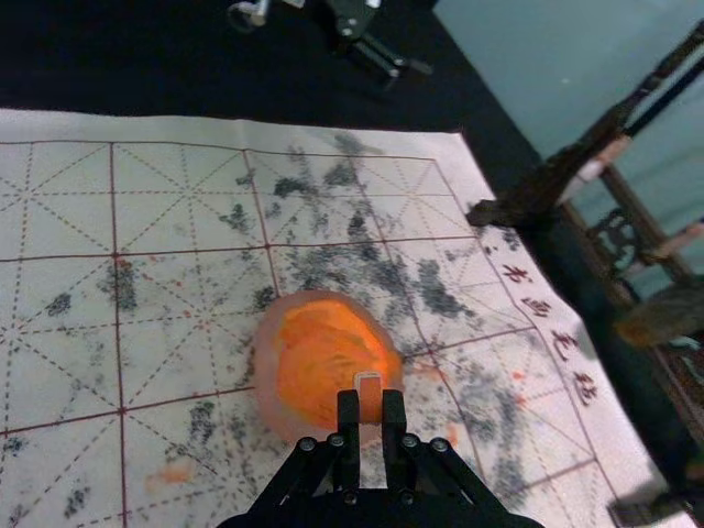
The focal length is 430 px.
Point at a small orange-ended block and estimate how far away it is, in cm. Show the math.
Location: (369, 400)
Edge pixels: (368, 372), (368, 424)
Span in pixels = 424 - 372 = 52 px
Physical span ~ 1.8 cm
Distance = focal length * physical span / span in pixels = 430 * 1.8 / 52 = 14.9 cm
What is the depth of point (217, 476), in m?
0.22
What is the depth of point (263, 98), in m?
0.41
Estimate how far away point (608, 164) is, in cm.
33.1
